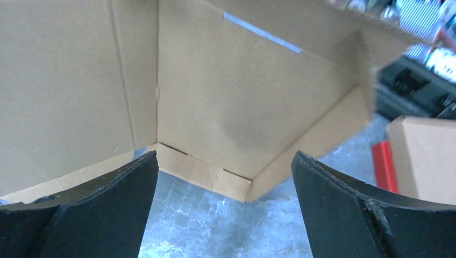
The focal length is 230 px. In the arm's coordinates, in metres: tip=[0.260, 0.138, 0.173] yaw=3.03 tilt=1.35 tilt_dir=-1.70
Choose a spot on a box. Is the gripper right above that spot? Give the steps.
Box: pixel (225, 83)
Spot straight below the gripper: (220, 198)
Offset right in the image ≈ 0.001 m
Offset up in the image ≈ 0.063 m
Image right, in the arm's axes = (cos(yaw), sin(yaw)) = (cos(3.03), sin(3.03)) = (-0.994, 0.111)
Image up, in the arm's axes = (-sin(yaw), cos(yaw)) = (-0.111, -0.994)
Move = offset right × image right + offset up × image up = 0.001 × (-0.994, 0.111) + 0.063 × (-0.111, -0.994) = (-0.008, -0.063) m
Goal = tip + move = (0.260, 0.138) + (-0.008, -0.063) = (0.252, 0.075) m
Length of the move = √((-0.008)² + (-0.063)²) = 0.064 m
Lined up (within 0.02 m)? 0.064 ≥ 0.02, so no
